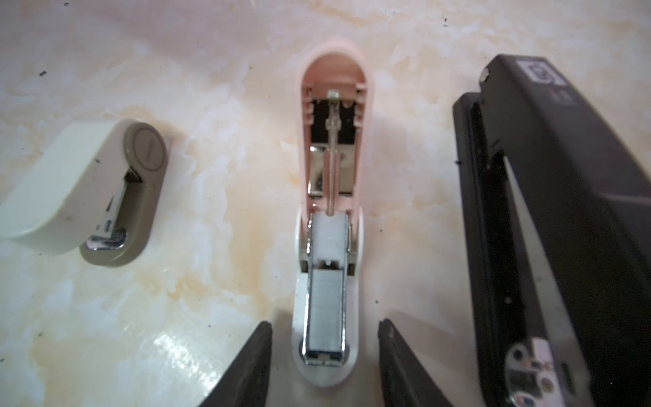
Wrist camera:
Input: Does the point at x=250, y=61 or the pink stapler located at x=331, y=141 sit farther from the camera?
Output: the point at x=250, y=61
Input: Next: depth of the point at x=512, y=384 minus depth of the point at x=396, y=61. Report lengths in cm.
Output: -7.0 centimetres
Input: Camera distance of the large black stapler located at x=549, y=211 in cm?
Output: 7.5 centimetres
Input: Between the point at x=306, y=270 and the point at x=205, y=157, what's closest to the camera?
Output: the point at x=306, y=270
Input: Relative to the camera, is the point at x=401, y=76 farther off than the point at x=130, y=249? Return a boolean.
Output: true
